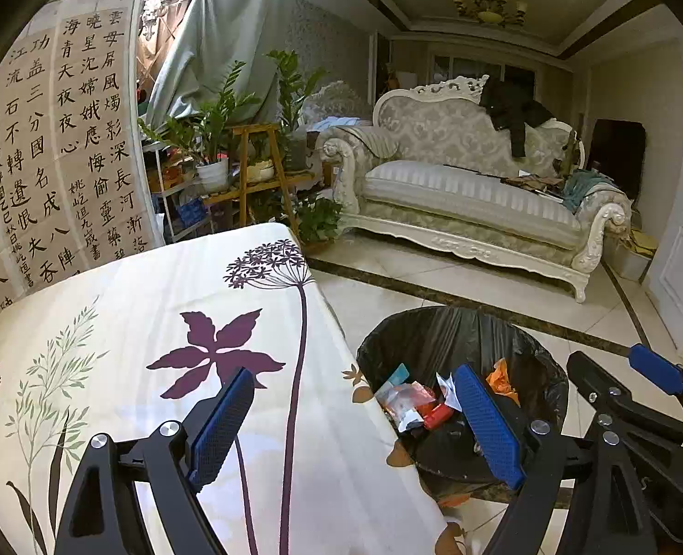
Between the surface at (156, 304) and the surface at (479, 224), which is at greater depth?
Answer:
The surface at (479, 224).
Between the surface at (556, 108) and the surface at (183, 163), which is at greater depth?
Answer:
The surface at (556, 108).
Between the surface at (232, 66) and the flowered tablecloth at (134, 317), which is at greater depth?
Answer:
The surface at (232, 66).
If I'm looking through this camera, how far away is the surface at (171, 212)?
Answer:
About 4.0 ft.
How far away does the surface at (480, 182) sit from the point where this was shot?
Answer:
About 4.4 ft.
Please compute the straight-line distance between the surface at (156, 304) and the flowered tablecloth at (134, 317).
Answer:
About 0.1 ft.
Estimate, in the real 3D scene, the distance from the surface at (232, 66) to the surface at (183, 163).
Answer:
About 1.9 ft.
